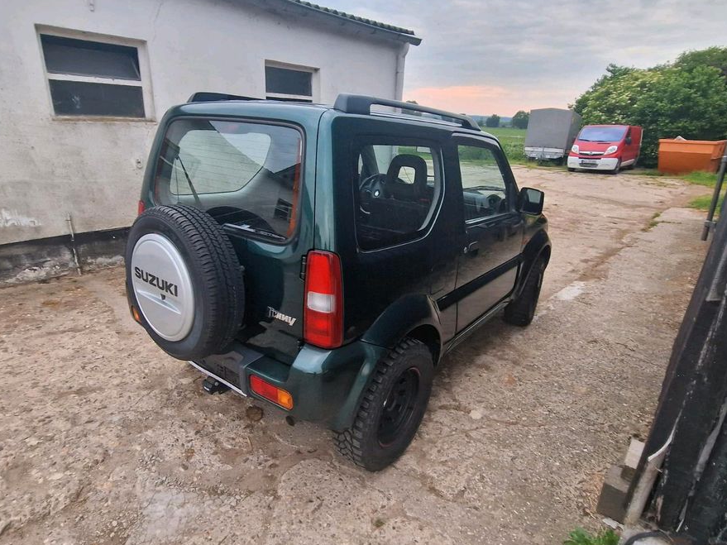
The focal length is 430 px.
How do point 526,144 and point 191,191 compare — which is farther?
point 526,144

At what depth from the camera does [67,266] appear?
4.87m

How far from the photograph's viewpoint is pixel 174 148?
2.36m

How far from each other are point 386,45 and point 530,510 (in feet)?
25.8

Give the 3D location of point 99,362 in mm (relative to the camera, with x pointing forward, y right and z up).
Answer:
(3089, -1951, -667)

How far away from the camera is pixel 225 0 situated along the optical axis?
5526 millimetres

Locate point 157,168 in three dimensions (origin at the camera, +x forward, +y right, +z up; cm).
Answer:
(244, -119, 60)

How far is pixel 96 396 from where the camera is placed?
2.71 metres

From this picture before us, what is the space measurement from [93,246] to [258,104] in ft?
13.5

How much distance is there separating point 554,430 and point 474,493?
0.81 meters

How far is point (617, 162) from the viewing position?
1792cm

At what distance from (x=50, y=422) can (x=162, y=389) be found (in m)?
0.62

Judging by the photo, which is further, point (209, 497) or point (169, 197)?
point (169, 197)

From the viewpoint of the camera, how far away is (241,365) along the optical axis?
6.33 feet

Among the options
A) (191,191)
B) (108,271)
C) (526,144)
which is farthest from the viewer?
(526,144)

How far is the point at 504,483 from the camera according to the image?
221 centimetres

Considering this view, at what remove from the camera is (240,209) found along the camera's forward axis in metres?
2.04

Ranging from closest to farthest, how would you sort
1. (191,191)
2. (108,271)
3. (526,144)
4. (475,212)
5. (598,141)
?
(191,191)
(475,212)
(108,271)
(598,141)
(526,144)

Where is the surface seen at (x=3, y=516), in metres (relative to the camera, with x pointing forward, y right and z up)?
(1.86, -1.62, -1.10)

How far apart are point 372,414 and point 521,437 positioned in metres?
1.09

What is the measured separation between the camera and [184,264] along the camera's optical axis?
179cm

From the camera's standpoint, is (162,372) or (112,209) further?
(112,209)

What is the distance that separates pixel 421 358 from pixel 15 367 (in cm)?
290
